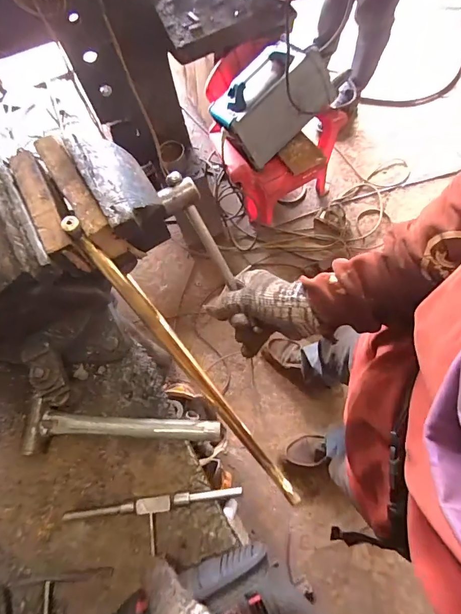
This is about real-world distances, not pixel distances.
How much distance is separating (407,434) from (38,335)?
44.0 cm

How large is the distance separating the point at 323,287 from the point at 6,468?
0.449m

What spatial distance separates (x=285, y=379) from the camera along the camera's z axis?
1.366 metres

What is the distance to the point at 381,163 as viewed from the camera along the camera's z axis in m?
1.545

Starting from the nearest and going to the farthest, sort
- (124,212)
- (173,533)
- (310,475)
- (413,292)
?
(124,212) → (413,292) → (173,533) → (310,475)

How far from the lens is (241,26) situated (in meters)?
0.878

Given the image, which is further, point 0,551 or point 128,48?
point 128,48

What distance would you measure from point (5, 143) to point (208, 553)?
1.278 metres

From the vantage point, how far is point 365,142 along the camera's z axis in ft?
5.241

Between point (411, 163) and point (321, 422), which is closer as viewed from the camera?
point (321, 422)

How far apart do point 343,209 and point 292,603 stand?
1332 mm

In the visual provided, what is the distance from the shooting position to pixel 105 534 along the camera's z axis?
0.493 m

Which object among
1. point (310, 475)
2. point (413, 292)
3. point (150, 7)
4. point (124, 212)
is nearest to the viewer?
point (124, 212)

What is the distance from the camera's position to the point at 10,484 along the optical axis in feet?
1.656

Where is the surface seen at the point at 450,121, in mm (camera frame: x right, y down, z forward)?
(921, -780, 1576)

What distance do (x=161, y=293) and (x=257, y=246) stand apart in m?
0.404

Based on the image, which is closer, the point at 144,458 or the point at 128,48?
the point at 144,458

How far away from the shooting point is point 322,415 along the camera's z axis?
4.315 ft

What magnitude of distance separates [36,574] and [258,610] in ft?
0.849

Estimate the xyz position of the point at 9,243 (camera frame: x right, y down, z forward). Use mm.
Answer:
(-209, -61, 370)

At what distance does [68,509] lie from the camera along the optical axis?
494 millimetres

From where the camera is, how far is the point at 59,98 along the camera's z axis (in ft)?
4.034

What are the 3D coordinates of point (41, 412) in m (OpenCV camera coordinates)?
(-0.231, 0.127, 0.494)
